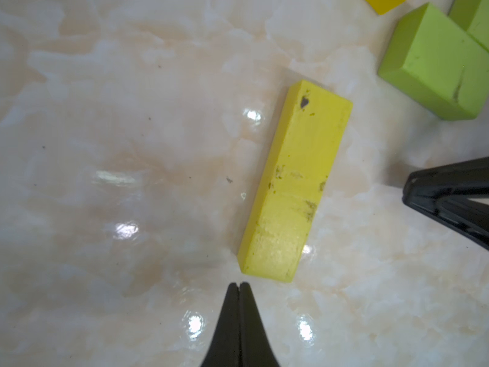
Q: How should I move, left or right, to get my gripper in line with the bright yellow rectangular block at pixel <317, 112>?
A. left
B. right
A: B
Q: What forward advance puts the fingertips level with the bright yellow rectangular block at pixel <317, 112>?
A. 32 mm
B. 139 mm
C. 85 mm
D. 52 mm
A: A
Q: What is the vertical displacement of the bright yellow rectangular block at pixel <317, 112> from the gripper axis in the gripper's frame?
A. up 71 mm
B. down 71 mm
A: A
